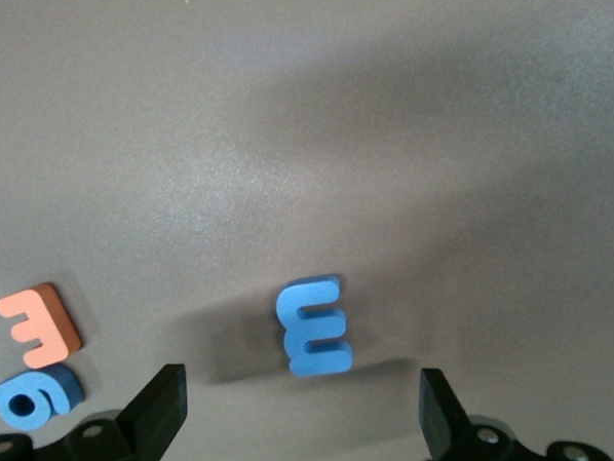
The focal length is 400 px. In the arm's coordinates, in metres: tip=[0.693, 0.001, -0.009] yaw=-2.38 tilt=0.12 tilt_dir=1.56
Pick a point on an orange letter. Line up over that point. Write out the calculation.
Orange letter: pixel (41, 322)
Where the gripper would land: (303, 386)
Gap right in the picture ≈ -0.102 m
Gap up in the picture ≈ 0.031 m
Picture right, in the arm's axes = (cos(yaw), sin(yaw)) = (cos(-2.38), sin(-2.38)) = (-0.724, -0.690)
Picture up, in the arm's axes = (-sin(yaw), cos(yaw)) = (0.690, -0.724)
Move = gap right × picture right + gap up × picture up = -0.102 × (-0.724, -0.690) + 0.031 × (0.690, -0.724) = (0.095, 0.048) m
Goal = tip + move = (0.693, 0.001) + (0.095, 0.048) = (0.788, 0.049) m
Distance to move = √(0.095² + 0.048²) = 0.106 m
Lined up to begin with (within 0.02 m)? 0.106 ≥ 0.02, so no
